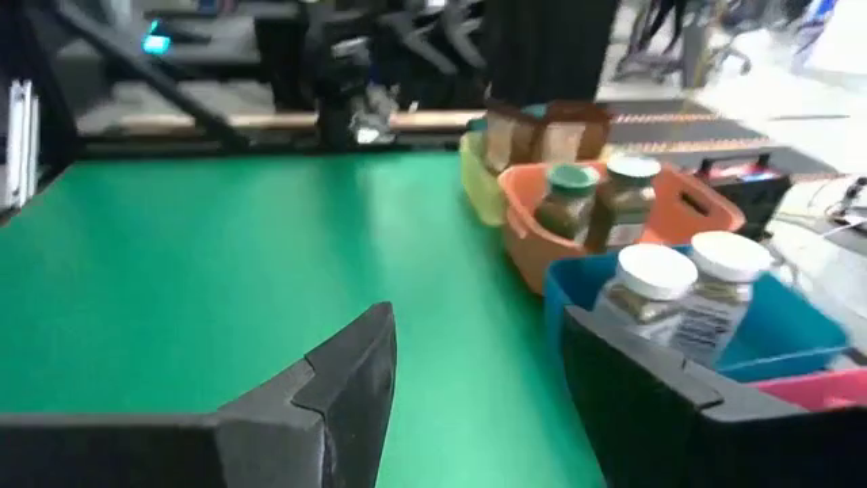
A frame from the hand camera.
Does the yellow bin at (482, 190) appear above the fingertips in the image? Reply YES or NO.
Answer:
YES.
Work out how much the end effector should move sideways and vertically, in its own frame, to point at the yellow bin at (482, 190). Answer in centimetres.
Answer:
Right: 3.9 cm, down: 6.0 cm.
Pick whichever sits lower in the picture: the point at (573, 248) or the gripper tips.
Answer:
The gripper tips.
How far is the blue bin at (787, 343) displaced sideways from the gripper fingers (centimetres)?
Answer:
Right: 26.3 cm.
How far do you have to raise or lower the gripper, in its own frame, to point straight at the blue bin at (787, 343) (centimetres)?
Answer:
Down: 13.5 cm.
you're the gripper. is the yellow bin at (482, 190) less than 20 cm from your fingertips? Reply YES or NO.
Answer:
NO.
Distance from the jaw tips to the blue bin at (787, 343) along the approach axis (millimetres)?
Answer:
Approximately 197 mm.
